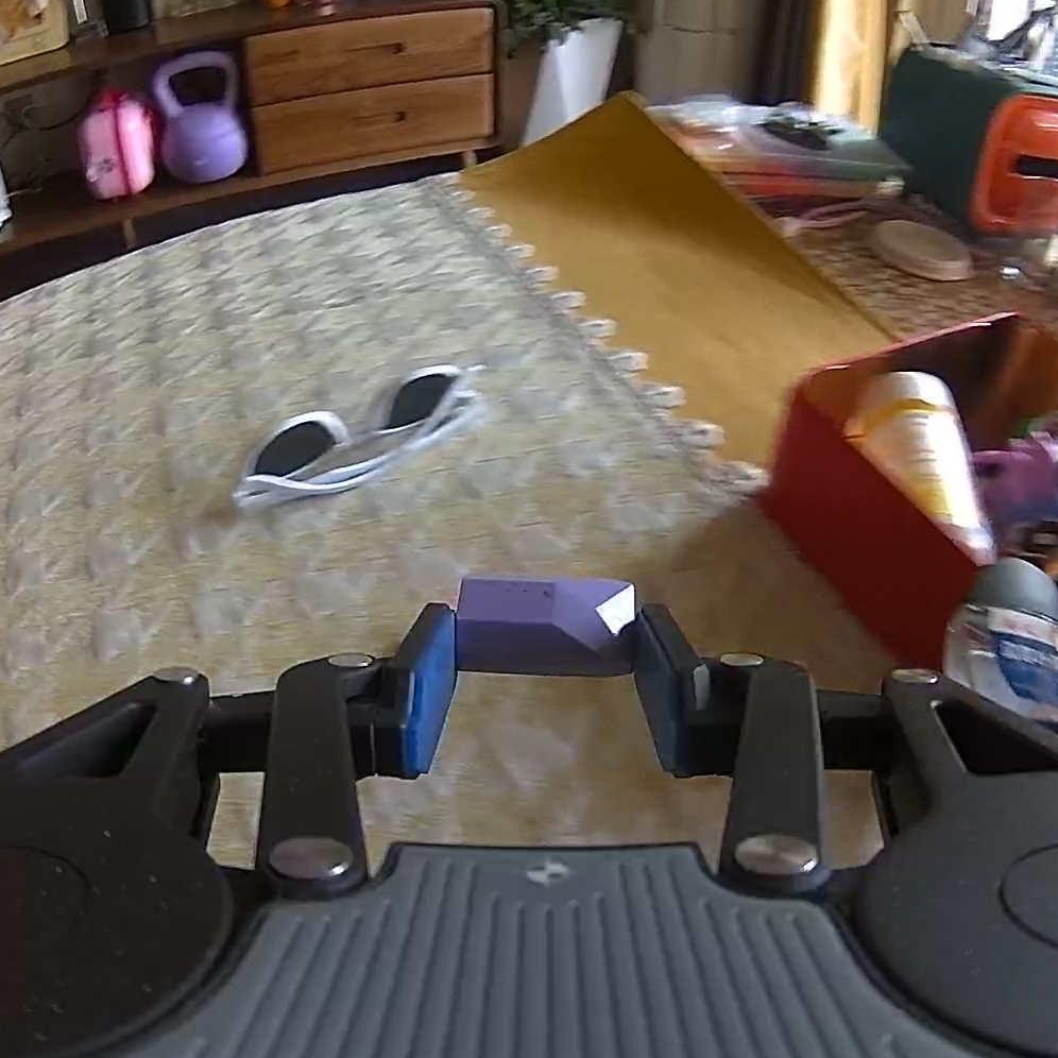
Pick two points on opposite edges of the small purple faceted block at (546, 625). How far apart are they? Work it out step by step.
Actual size ~ 1.9 cm
Opposite edges: (545, 675), (548, 578)
Size in pixels = sqrt((548 - 545)**2 + (675 - 578)**2) = 97 px
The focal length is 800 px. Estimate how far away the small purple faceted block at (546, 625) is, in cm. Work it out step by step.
Depth = focal length * actual size / size in pixels = 800 * 1.9 / 97 = 15.7 cm
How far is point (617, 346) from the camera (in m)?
0.44
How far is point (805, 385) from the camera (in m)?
0.32
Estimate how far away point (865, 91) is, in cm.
155.0
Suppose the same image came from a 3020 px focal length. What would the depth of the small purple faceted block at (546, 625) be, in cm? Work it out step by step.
Depth = focal length * actual size / size in pixels = 3020 * 1.9 / 97 = 59.2 cm
